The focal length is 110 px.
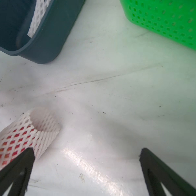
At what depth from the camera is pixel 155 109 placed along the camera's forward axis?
149 millimetres

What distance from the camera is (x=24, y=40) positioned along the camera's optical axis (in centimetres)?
24.3

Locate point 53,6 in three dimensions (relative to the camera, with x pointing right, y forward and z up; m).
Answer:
(-0.064, 0.148, 0.122)

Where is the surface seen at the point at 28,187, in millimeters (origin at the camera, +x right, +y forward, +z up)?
(-123, 185, -146)

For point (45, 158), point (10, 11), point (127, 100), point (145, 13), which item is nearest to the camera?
point (145, 13)

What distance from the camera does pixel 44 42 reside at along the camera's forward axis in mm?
163

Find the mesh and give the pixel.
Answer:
(15, 144)

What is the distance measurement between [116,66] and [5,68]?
11.02 inches

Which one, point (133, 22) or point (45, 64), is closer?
point (133, 22)

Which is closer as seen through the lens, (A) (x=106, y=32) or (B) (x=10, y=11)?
(A) (x=106, y=32)

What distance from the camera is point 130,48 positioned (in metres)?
0.17

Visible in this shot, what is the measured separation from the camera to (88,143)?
0.17m

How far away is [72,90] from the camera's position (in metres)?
0.19

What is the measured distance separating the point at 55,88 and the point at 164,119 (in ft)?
0.57

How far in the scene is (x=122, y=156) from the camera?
152mm

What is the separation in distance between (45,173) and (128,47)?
0.760 feet

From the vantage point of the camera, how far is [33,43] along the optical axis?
0.15 metres

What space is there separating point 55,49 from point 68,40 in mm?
35
